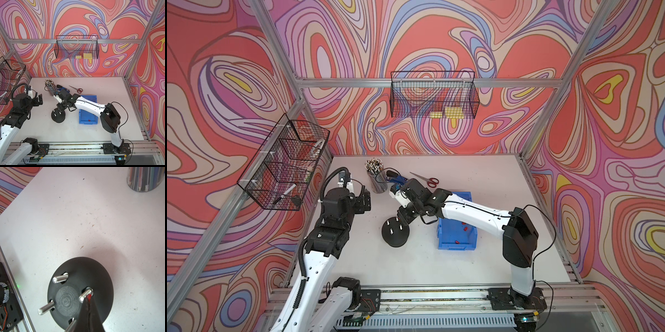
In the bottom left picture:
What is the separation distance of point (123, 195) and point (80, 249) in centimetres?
18.3

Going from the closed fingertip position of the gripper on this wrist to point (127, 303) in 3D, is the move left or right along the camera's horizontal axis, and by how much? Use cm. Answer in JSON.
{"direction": "right", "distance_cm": 9.3}

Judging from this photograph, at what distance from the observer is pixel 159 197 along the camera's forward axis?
8.39 inches

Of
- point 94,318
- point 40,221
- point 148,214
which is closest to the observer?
point 94,318

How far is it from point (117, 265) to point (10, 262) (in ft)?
1.148

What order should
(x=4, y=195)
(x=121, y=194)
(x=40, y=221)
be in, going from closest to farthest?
(x=121, y=194) → (x=40, y=221) → (x=4, y=195)

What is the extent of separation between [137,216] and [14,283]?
0.407 m

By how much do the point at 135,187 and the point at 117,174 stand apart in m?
0.069

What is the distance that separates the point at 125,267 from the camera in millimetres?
213

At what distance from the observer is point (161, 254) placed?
0.193m

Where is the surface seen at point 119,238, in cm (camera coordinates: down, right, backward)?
(-2.6, 9.5, -22.9)

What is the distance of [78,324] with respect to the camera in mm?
63

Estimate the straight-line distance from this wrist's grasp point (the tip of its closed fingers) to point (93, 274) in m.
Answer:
0.047

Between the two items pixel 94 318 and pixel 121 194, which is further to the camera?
pixel 121 194

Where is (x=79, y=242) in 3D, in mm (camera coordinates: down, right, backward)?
(-17, -7, -261)

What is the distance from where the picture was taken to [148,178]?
199 millimetres

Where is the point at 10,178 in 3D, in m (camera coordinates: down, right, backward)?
(-0.258, -0.276, -0.381)

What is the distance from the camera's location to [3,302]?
28.8cm

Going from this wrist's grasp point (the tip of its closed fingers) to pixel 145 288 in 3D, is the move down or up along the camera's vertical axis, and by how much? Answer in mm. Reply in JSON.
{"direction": "down", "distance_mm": 30}

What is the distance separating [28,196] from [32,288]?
0.998 ft

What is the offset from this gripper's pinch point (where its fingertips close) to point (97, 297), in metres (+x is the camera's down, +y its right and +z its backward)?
(0.013, 0.013, -0.035)

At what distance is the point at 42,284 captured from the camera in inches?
10.99

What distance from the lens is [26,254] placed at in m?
0.318

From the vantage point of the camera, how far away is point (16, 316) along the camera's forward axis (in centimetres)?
27.6

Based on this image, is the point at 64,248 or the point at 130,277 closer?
the point at 130,277

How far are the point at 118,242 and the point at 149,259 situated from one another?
0.256 ft

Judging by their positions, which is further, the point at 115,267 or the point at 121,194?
the point at 121,194
